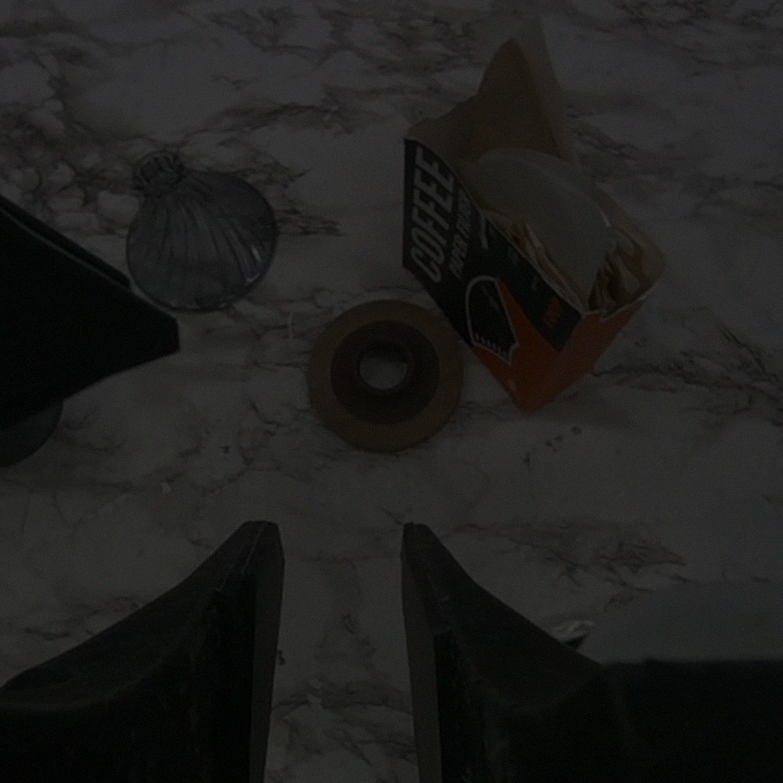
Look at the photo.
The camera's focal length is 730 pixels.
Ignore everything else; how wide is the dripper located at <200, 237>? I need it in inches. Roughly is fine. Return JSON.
{"value_in": 4}
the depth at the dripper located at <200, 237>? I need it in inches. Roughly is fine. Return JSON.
{"value_in": 20}
